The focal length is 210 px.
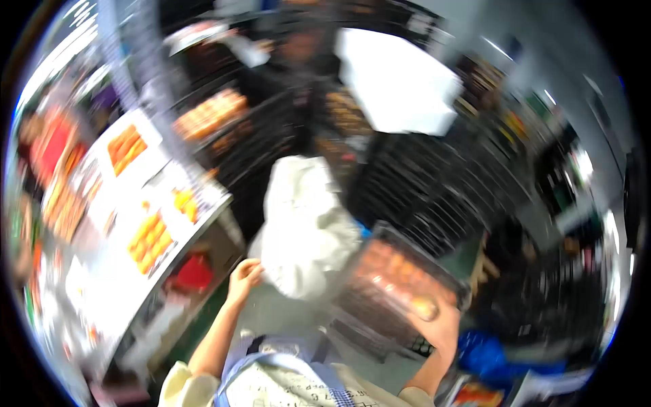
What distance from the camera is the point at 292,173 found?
0.839 metres

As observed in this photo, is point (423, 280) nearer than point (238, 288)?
No

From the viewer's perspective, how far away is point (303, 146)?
108.4 cm

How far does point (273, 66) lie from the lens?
0.814 metres

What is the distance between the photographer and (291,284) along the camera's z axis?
82.7 cm

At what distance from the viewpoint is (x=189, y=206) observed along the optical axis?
1.947 feet

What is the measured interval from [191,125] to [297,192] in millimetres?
496

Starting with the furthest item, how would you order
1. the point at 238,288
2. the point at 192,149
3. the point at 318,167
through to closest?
the point at 318,167 → the point at 192,149 → the point at 238,288

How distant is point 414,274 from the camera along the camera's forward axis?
65.0 centimetres

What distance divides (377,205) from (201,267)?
1050mm

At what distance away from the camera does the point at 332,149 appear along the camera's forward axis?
1.053 m

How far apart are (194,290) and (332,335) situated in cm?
73.6

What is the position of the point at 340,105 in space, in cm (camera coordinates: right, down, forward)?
(7.9, -43.3, 87.2)

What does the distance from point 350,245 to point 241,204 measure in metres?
0.571

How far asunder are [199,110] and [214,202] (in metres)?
0.372

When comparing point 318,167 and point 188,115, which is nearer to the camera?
point 188,115

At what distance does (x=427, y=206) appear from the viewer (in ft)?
3.223

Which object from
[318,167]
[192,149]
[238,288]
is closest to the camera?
[238,288]

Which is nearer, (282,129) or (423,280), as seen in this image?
(423,280)

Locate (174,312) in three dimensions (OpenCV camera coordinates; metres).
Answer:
(-0.777, 0.581, 0.772)

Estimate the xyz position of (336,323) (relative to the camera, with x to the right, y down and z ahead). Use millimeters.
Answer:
(59, 500, 752)

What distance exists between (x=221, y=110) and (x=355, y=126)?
1.877ft

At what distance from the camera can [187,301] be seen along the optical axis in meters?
0.864
